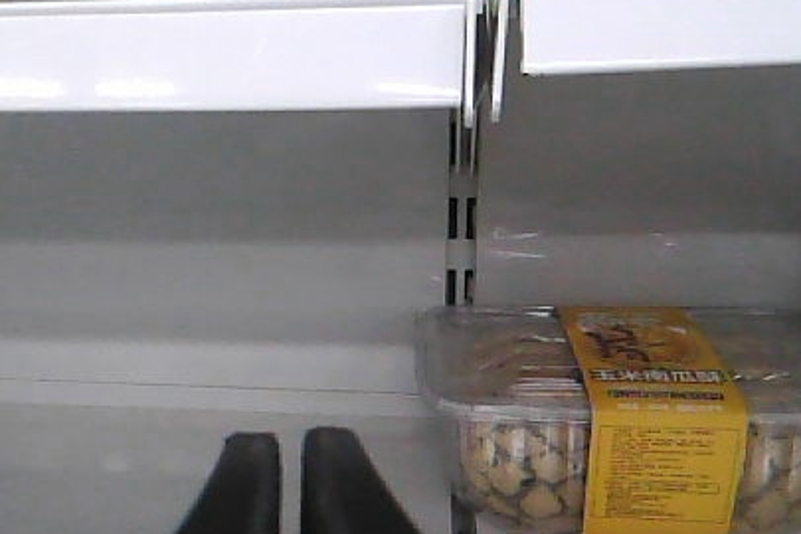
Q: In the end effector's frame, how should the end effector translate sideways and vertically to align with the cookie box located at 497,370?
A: Shift 4.8 in right and 7.1 in down.
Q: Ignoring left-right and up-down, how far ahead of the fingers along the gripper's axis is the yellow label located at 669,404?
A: 12.8 in from the fingertips.
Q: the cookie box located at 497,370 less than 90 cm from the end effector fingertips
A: yes
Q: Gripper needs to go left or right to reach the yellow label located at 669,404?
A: My answer: right.
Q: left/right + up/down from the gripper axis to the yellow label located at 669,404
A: Shift 7.6 in right and 6.6 in down.
